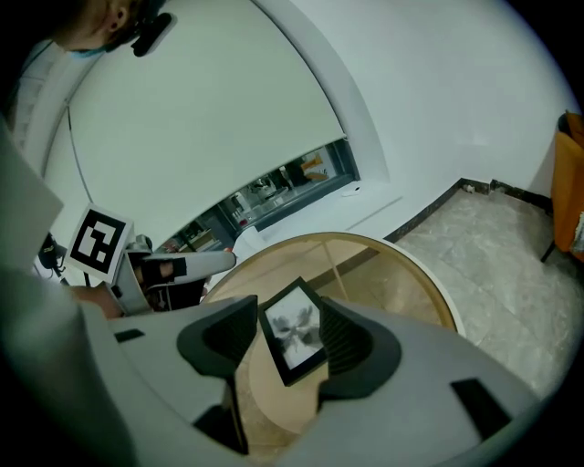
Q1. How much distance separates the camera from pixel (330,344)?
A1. 8.6 centimeters

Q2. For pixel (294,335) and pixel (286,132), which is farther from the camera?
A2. Pixel (286,132)

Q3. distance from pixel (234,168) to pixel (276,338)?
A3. 68.5 centimeters

